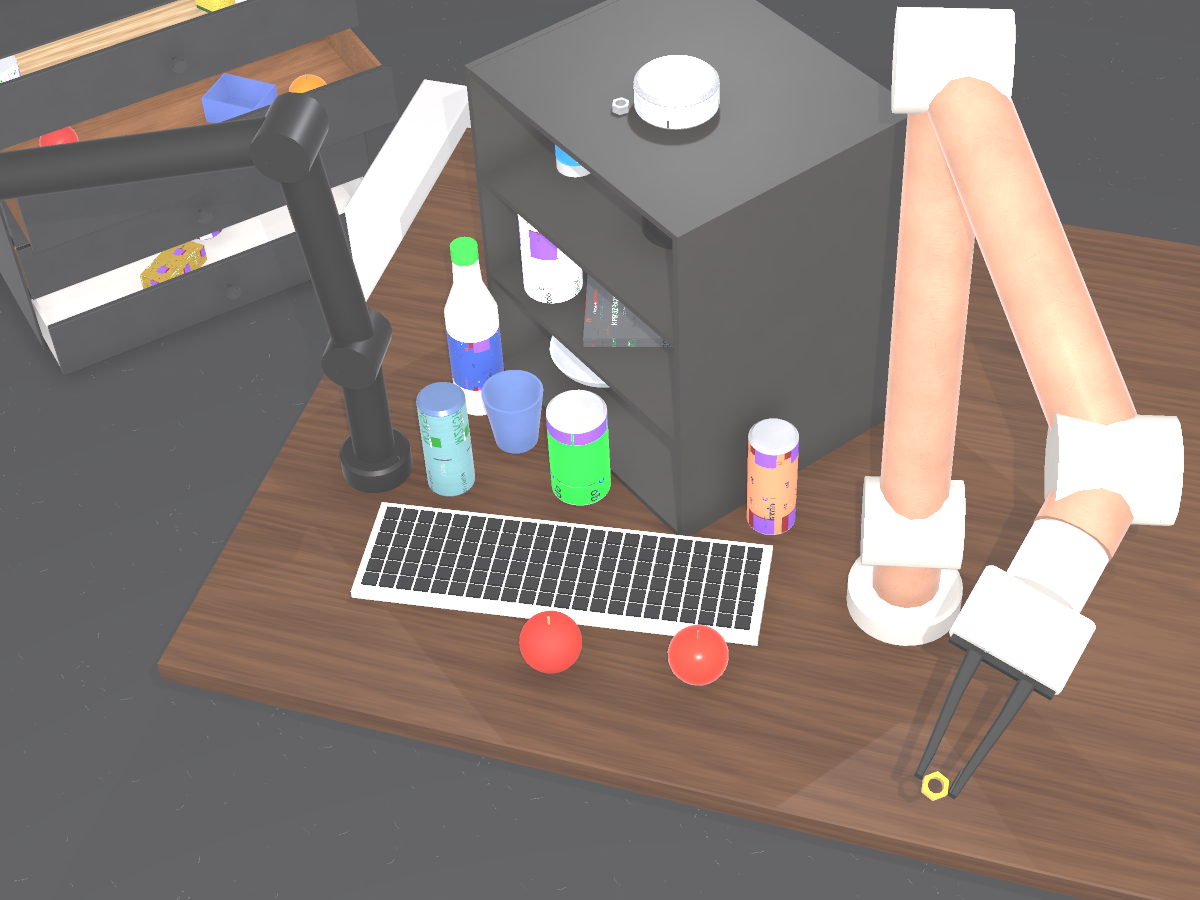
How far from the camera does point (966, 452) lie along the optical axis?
2260 mm

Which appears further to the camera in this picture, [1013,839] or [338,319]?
[338,319]

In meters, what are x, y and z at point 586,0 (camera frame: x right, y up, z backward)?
(-0.031, 1.023, -4.588)

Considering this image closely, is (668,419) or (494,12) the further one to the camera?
(494,12)

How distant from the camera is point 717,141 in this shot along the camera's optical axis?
1.975m

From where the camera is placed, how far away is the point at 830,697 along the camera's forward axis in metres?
2.032

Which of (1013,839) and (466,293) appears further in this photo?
(466,293)

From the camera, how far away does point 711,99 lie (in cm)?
197.9

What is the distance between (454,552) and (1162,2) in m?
2.940

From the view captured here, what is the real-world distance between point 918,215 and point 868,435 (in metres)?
0.528

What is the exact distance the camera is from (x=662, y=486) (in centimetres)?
223.2

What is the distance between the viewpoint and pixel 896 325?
1.875 m

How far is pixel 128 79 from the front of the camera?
11.401 feet

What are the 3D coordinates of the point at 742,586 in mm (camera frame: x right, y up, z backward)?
(150, -143, -2119)

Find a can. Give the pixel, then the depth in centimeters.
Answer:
(676,92), 197.5 centimeters

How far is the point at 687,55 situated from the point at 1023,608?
2.478 feet

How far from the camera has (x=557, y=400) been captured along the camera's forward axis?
7.117ft

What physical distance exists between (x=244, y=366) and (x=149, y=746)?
868 millimetres
